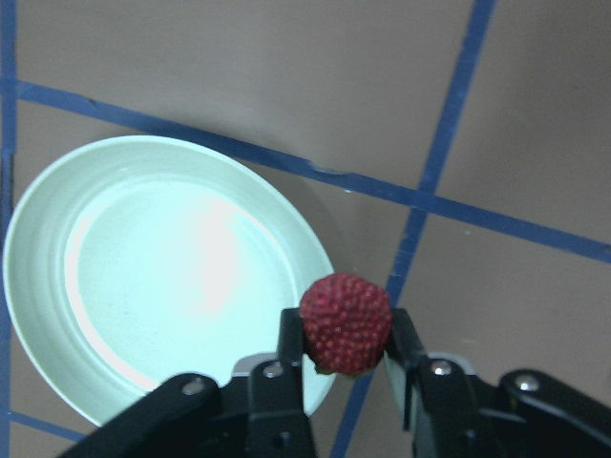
Depth reading at point 299,67?

I'd estimate 22.9 centimetres.

Please compute the straight-line distance between point 430,134 and point 181,59.

Somewhere around 13.5 centimetres.

Which has the lower depth value, point 433,339 or point 206,156?

Point 206,156 is in front.

Point 181,59 vs point 571,438, which is nearer the lens?

Point 571,438 is nearer.

